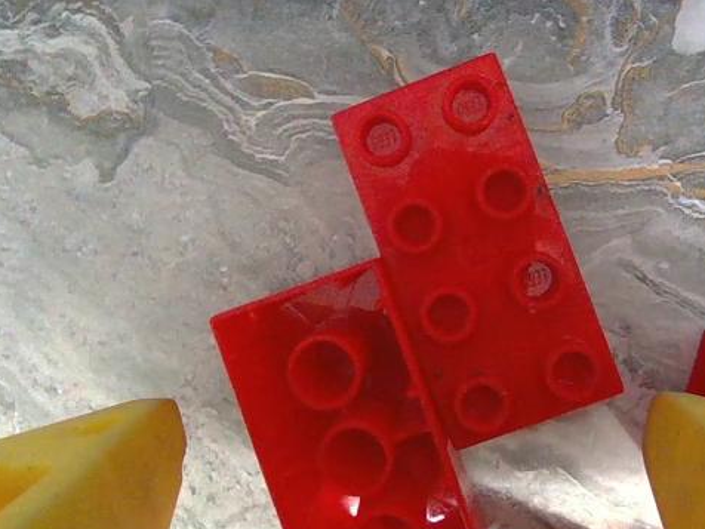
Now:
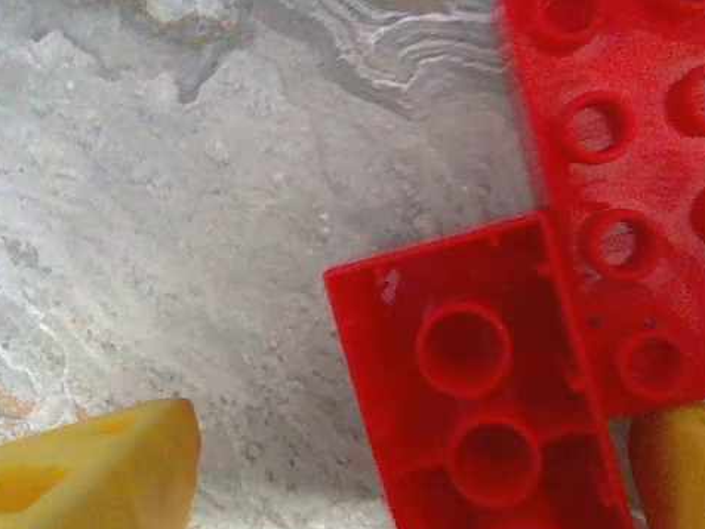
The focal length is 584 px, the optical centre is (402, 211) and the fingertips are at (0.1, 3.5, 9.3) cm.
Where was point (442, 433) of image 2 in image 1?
[315, 441]
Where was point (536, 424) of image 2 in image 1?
[388, 427]
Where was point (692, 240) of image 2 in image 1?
[499, 303]
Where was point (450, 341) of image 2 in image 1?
[316, 365]
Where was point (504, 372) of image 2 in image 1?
[358, 387]
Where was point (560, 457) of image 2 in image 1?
[413, 452]
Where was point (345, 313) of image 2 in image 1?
[229, 349]
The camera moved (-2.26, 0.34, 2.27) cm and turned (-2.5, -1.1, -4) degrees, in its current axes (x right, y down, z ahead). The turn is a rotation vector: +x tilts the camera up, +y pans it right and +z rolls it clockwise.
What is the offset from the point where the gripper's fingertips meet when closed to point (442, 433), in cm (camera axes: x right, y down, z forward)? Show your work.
Match in image 1: (315, 441)
Lens distortion: small
Corrected for the turn = (315, 441) rotated by (2.5, 1.1, 4) degrees = (313, 405)
Shift in x = 313 − 442 = -129 px
Pixels from centre = 313 − 402 = -89 px
Depth = (focal length × move right − pixels from centre × move ahead) / shift = (584 × (-2.26) − (-89) × 2.27) / (-129) = (-1319.84 − (-202.03)) / (-129) = -1117.81 / (-129) = 8.7 cm
Right of the camera = (x − centre x) × depth / focal length = (442 − 402) × 8.7 / 584 = 0.6 cm
Down from the camera = (y − centre y) × depth / focal length = (433 − 211) × 8.7 / 584 = 3.3 cm
From the fingertips = (right, down, depth) − fingertips = (0.6, 3.3, 8.7) − (0.1, 3.5, 9.3) = (0.5, -0.2, -0.6) cm
If I closed now, would that point be between the fingertips? yes
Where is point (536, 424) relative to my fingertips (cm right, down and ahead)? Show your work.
Match in image 1: (388, 427)
Lens distortion: small
Corrected for the turn = (388, 427) rotated by (2.5, 1.1, 4) degrees = (385, 397)
Shift in x = 385 − 536 = -151 px
Pixels from centre = 385 − 402 = -17 px
Depth = (focal length × move right − pixels from centre × move ahead) / shift = (584 × (-2.26) − (-17) × 2.27) / (-151) = (-1319.84 − (-38.59)) / (-151) = -1281.25 / (-151) = 8.5 cm
Right of the camera = (x − centre x) × depth / focal length = (536 − 402) × 8.5 / 584 = 2.0 cm
Down from the camera = (y − centre y) × depth / focal length = (424 − 211) × 8.5 / 584 = 3.1 cm
From the fingertips = (right, down, depth) − fingertips = (2.0, 3.1, 8.5) − (0.1, 3.5, 9.3) = (1.9, -0.4, -0.8) cm
If I closed now, would that point be between the fingertips? yes
